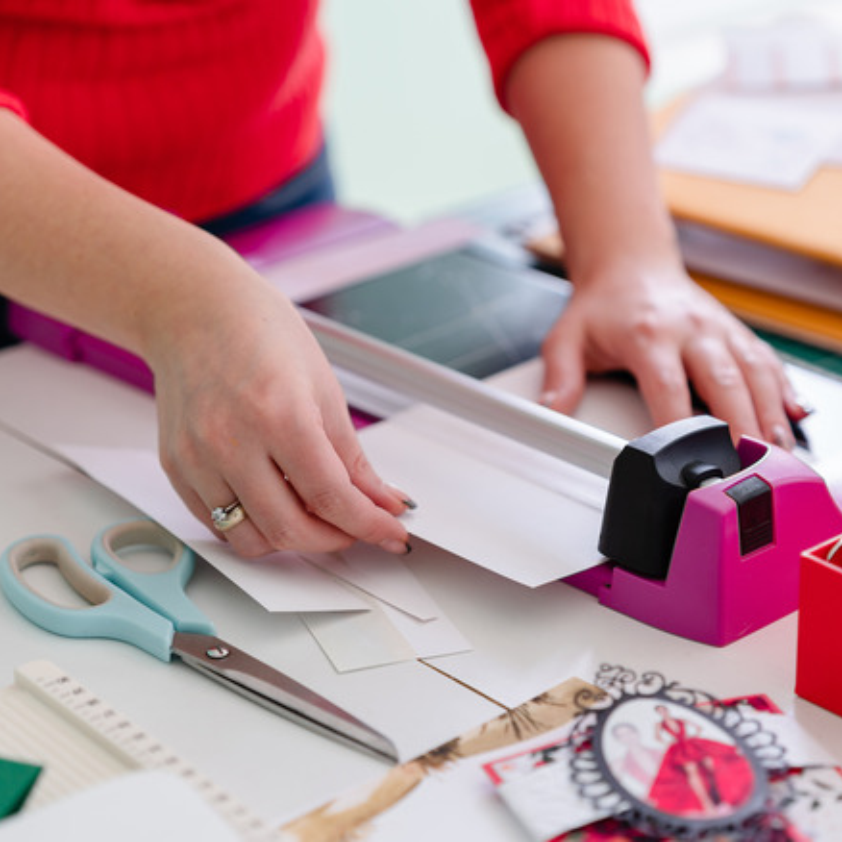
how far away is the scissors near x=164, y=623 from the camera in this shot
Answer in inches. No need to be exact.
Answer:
About 37 inches
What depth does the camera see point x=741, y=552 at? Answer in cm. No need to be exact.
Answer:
About 94 centimeters
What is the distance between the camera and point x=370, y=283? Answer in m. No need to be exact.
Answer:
About 1.29 meters
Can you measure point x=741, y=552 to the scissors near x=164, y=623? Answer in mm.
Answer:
About 240 millimeters
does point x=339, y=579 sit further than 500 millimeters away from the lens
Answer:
Yep
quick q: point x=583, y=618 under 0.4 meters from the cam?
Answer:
Nope
